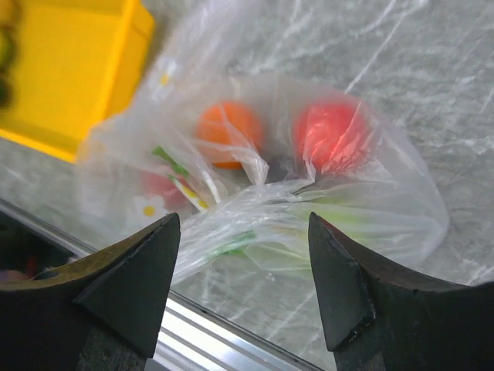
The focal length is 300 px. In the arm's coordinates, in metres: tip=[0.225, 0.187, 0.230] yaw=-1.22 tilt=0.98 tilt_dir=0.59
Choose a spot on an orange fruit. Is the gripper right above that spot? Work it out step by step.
Orange fruit: pixel (228, 131)
Spot straight below the gripper: (295, 213)
Offset right in the picture ≈ -0.079 m
Offset up in the picture ≈ 0.085 m
Picture right, in the arm's axes = (cos(yaw), sin(yaw)) = (cos(-1.22), sin(-1.22)) = (0.344, -0.939)
Picture up, in the arm's axes = (-sin(yaw), cos(yaw)) = (0.939, 0.344)
Move = offset right × picture right + offset up × picture up = -0.079 × (0.344, -0.939) + 0.085 × (0.939, 0.344) = (0.053, 0.103) m
New position = tip + move = (0.225, 0.187) + (0.053, 0.103) = (0.278, 0.290) m
Length of the move = √(0.053² + 0.103²) = 0.116 m
Lined up (within 0.02 m)? 0.116 ≥ 0.02, so no
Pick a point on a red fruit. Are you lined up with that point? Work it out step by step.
Red fruit: pixel (332, 135)
Spot straight below the gripper: (295, 213)
Offset right in the picture ≈ 0.028 m
Offset up in the picture ≈ 0.078 m
Picture right, in the arm's axes = (cos(yaw), sin(yaw)) = (cos(-1.22), sin(-1.22)) = (0.344, -0.939)
Picture up, in the arm's axes = (-sin(yaw), cos(yaw)) = (0.939, 0.344)
Move = offset right × picture right + offset up × picture up = 0.028 × (0.344, -0.939) + 0.078 × (0.939, 0.344) = (0.083, 0.001) m
New position = tip + move = (0.225, 0.187) + (0.083, 0.001) = (0.308, 0.188) m
Length of the move = √(0.083² + 0.001²) = 0.083 m
Lined up (within 0.02 m)? 0.083 ≥ 0.02, so no
